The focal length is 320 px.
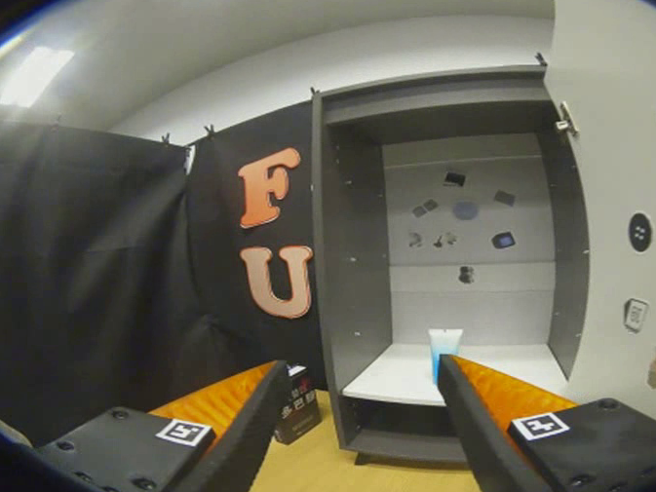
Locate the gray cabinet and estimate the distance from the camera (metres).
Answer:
[356,283], 0.580 metres

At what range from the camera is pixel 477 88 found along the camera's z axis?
0.390 metres

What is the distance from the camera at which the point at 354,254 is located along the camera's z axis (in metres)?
0.577

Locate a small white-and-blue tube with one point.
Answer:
[441, 346]

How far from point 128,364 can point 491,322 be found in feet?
4.034

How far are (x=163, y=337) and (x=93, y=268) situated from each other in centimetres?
42.8

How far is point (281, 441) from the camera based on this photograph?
612 mm

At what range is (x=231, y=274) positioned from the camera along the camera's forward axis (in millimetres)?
1204

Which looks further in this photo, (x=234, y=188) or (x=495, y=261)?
(x=234, y=188)

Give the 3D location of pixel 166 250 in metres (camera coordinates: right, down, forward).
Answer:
(-0.680, 0.018, 1.219)

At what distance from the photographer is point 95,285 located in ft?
3.026

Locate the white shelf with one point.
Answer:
(403, 374)

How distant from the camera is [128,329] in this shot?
1005 millimetres

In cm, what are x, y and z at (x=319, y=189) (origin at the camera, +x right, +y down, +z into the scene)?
(-1.5, -10.0, 48.8)

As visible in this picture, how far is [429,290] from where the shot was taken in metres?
0.703

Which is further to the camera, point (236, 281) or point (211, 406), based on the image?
point (236, 281)

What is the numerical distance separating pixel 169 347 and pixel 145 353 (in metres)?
0.117

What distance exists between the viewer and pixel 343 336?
1.715 ft

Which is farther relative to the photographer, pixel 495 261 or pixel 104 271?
pixel 104 271

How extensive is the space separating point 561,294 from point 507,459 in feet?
2.008
